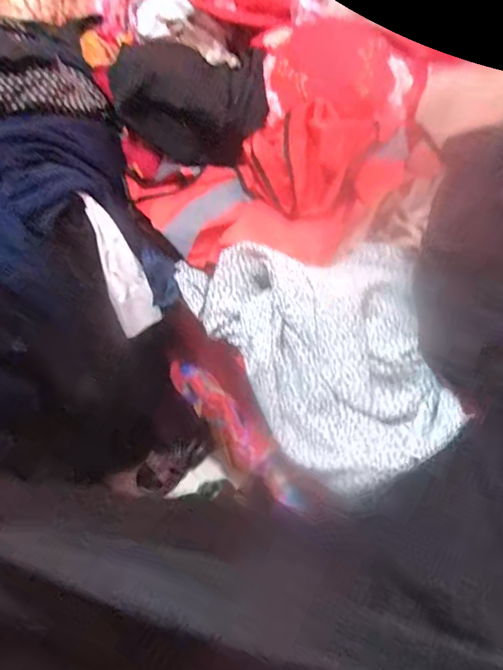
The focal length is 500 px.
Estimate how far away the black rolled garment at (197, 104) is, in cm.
78.2
